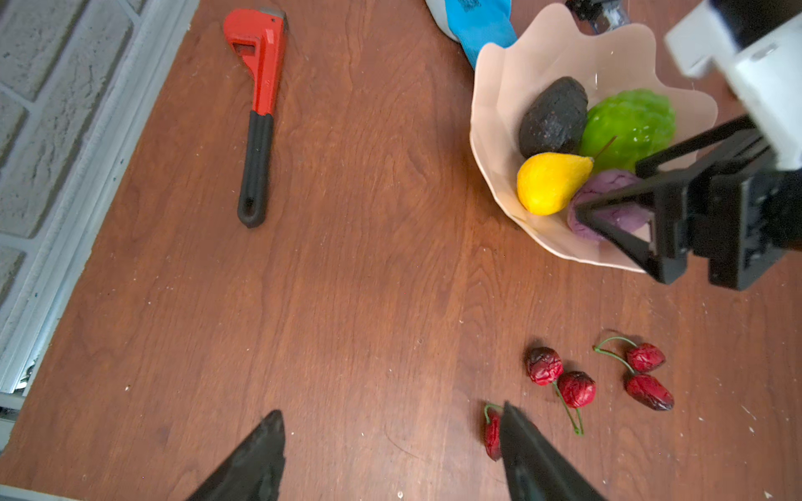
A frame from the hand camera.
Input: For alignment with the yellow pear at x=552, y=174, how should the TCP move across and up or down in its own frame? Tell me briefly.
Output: It's 14.5 centimeters to the right and 3.8 centimeters up.
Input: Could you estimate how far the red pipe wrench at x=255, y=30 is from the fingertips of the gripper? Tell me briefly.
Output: roughly 36.8 centimeters
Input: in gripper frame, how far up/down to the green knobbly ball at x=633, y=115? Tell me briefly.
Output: The gripper should go 8.2 centimeters up.
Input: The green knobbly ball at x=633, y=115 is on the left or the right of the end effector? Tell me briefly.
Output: Looks like right.
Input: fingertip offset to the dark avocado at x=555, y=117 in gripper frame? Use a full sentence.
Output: Move the gripper 15.4 centimeters to the right, 8.1 centimeters up and 22.7 centimeters forward.
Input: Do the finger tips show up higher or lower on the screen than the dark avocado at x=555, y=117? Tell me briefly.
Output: In the 2D image, the finger tips appear lower than the dark avocado at x=555, y=117.
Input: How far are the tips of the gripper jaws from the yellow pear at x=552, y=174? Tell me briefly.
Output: Close to 24.5 centimeters.
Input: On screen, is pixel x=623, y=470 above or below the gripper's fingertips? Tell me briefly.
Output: Pixel x=623, y=470 appears below the gripper's fingertips in the image.
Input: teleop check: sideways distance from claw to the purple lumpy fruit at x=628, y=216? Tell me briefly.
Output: About 19.2 centimeters to the right, I think.
